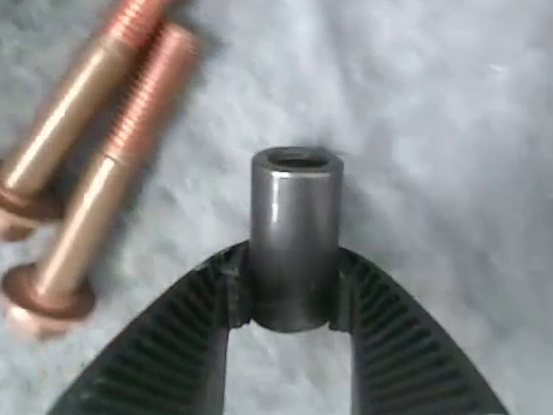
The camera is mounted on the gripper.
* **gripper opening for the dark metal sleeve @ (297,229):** 18 millimetres.
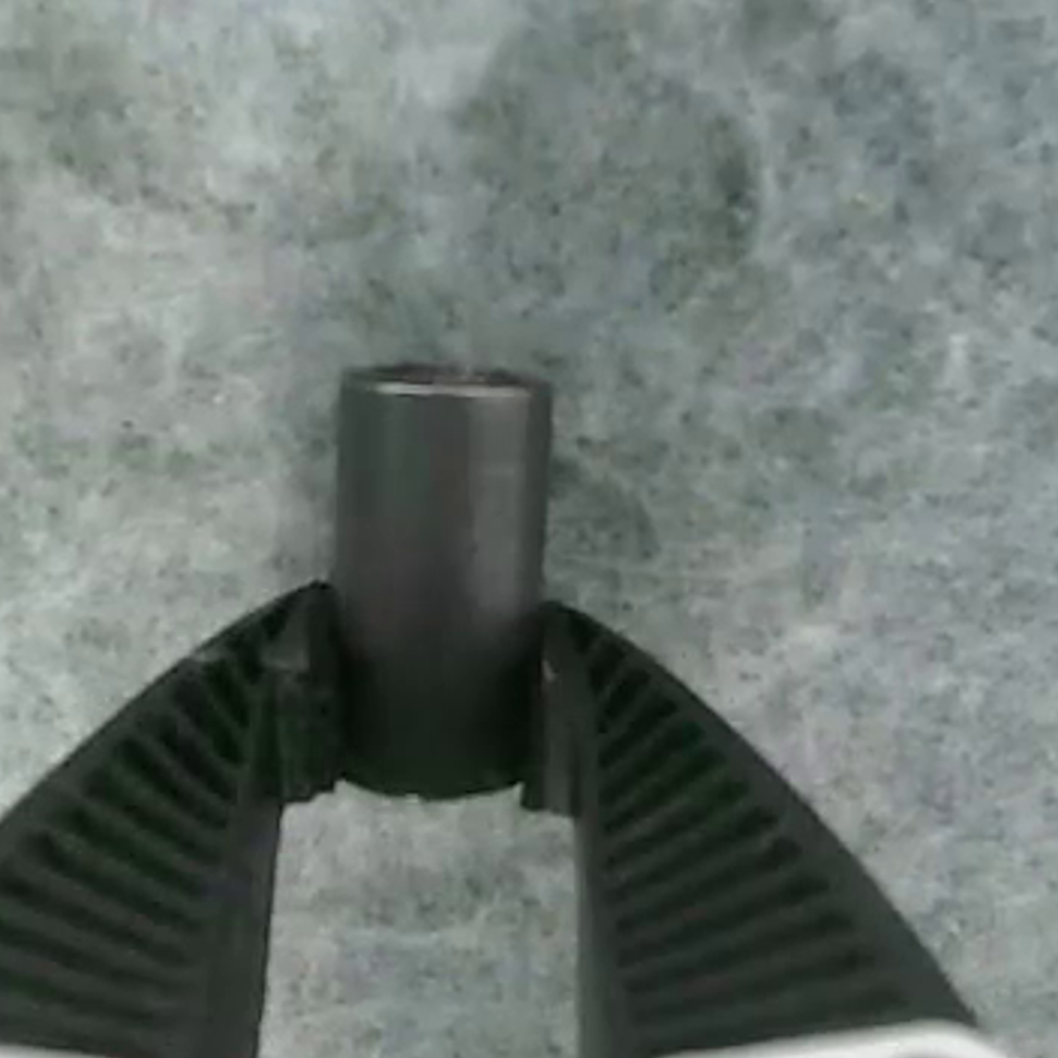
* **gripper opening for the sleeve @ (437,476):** 19 millimetres.
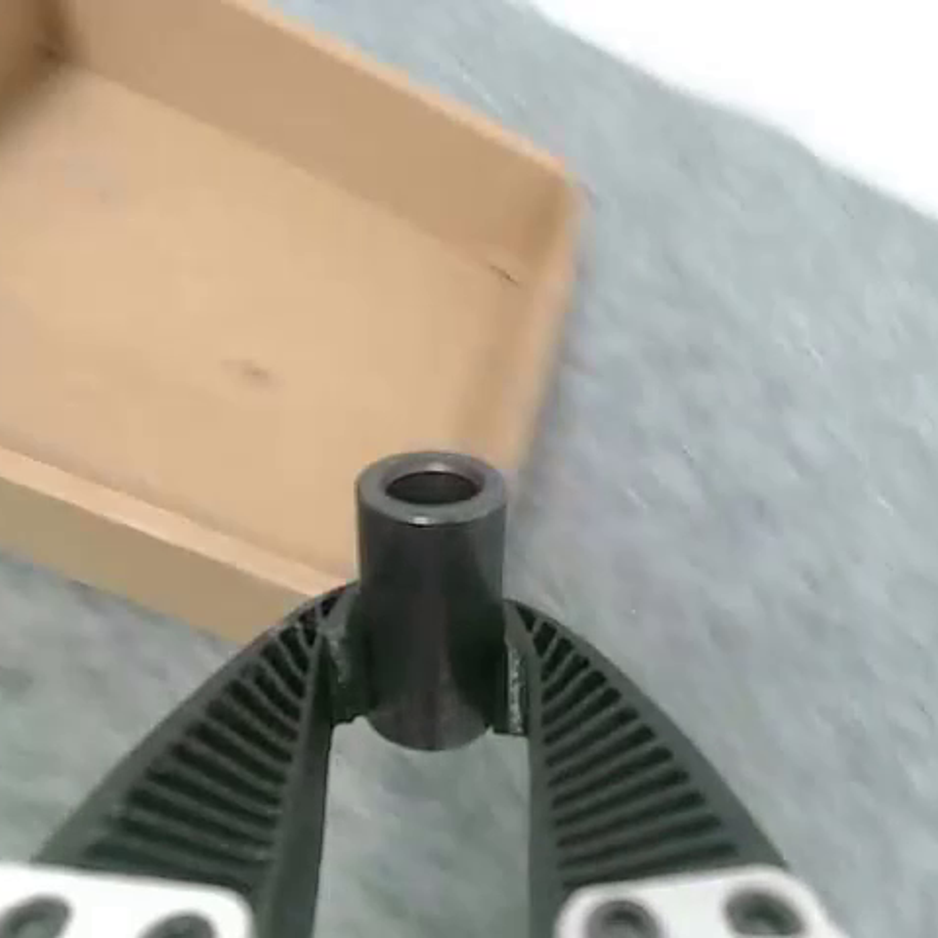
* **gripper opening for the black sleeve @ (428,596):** 23 millimetres.
